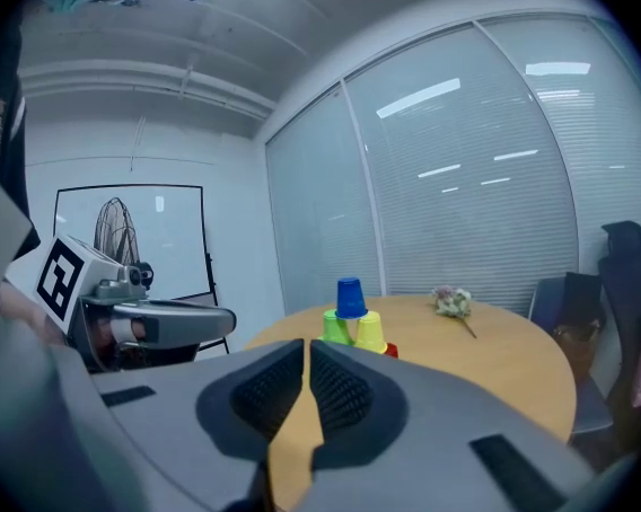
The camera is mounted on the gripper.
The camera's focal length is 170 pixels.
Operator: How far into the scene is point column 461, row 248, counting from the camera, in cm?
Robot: 74.0cm.
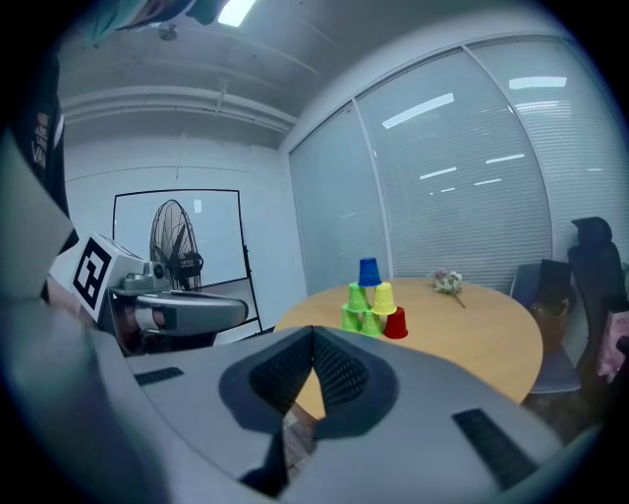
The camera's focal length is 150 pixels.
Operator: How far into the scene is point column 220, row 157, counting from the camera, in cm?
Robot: 153.3cm.
